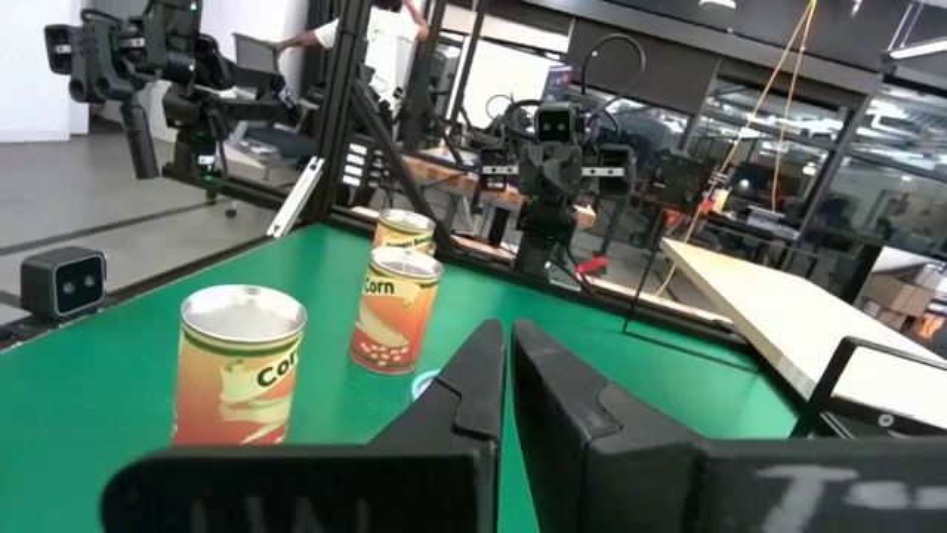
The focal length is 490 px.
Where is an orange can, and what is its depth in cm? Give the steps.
Pixel: (406, 228)
Endpoints: (377, 227), (432, 233)
Size in pixels = √((432 - 377)² + (233 - 227)²) = 55 px
Actual size ≈ 5.9 cm
Distance = focal length · actual size / size in pixels = 490 · 5.9 / 55 = 52.6 cm
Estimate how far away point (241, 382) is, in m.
0.26
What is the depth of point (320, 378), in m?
0.41
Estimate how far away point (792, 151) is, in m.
1.47
